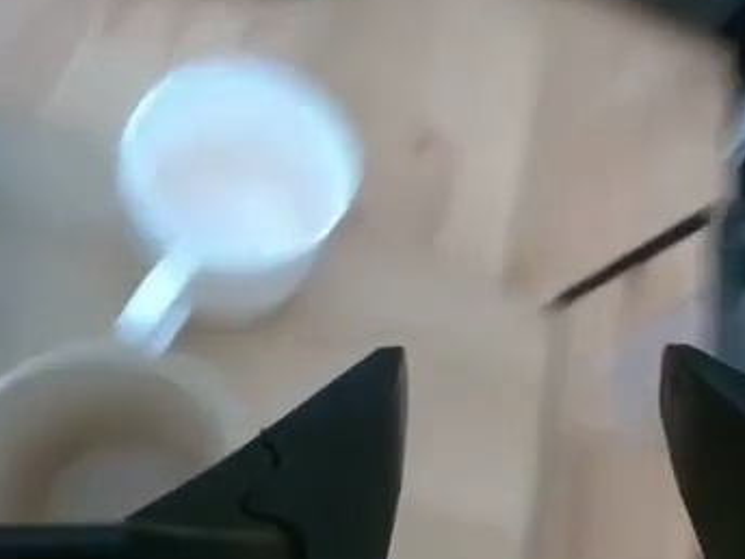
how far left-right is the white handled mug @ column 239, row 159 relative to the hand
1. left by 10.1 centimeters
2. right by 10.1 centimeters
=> 1.
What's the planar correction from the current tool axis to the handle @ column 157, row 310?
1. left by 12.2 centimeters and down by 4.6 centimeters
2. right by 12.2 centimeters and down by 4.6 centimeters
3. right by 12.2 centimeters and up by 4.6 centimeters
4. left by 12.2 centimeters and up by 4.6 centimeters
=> 1.
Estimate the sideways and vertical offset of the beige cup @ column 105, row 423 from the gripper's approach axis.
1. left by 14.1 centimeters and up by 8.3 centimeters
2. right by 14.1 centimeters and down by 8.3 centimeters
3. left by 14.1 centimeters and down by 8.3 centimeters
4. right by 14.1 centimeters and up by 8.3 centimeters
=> 3.
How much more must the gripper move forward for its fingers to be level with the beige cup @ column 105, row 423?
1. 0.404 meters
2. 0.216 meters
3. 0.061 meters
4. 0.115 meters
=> 4.
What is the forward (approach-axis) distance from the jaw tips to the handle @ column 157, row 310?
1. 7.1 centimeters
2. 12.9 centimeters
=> 2.
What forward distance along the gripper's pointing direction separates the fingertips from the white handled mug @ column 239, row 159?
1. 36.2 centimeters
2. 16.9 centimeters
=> 2.
